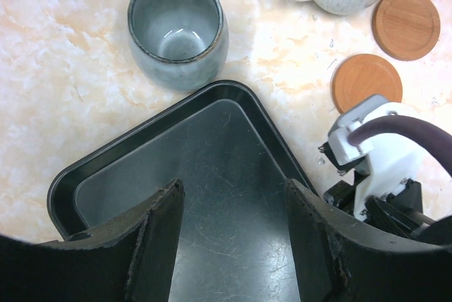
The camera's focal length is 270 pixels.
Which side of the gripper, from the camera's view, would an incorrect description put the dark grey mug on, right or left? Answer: Right.
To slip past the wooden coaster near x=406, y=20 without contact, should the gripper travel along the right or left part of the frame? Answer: Left.
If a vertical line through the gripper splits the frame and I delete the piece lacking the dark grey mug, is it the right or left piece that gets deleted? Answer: Right.
